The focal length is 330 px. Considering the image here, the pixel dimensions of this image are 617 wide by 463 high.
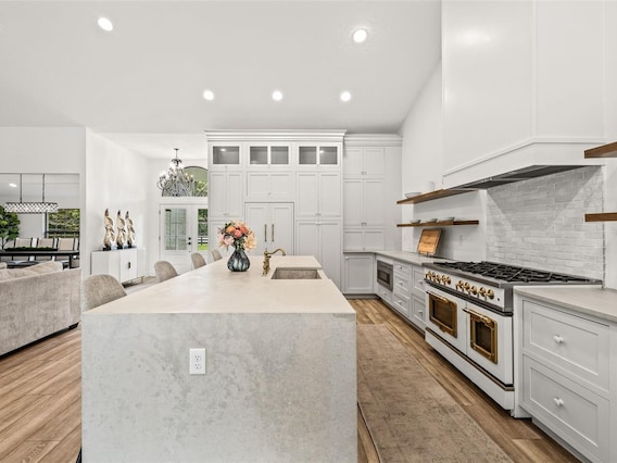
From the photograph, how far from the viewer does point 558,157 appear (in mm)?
2079

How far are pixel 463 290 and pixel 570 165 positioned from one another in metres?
1.15

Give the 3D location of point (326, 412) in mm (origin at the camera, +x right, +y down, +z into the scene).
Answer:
(78, 797, 1439)

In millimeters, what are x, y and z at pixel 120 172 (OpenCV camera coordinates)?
(-4130, -1297, 7061)

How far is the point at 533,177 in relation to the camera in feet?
8.84

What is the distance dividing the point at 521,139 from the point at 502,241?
131 centimetres

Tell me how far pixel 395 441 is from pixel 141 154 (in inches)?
330

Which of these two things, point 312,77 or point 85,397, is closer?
point 85,397

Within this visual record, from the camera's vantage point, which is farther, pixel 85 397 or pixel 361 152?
pixel 361 152

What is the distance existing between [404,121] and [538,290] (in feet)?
14.5

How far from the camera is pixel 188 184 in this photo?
8.16 m

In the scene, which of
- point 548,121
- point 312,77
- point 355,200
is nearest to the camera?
point 548,121

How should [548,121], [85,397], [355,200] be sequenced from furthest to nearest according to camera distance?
[355,200], [548,121], [85,397]

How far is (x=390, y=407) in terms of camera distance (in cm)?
229

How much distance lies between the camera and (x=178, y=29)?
4.15 m

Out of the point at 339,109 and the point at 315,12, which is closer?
the point at 315,12

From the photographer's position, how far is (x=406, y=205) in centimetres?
571

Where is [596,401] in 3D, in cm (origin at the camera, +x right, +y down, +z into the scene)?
(140, 83, 161)

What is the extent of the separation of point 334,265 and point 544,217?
3.51 meters

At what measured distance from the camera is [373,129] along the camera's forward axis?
19.8ft

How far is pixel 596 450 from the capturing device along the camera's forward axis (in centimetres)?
161

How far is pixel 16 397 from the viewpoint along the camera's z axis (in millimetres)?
2429

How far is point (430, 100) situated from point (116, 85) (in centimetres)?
473
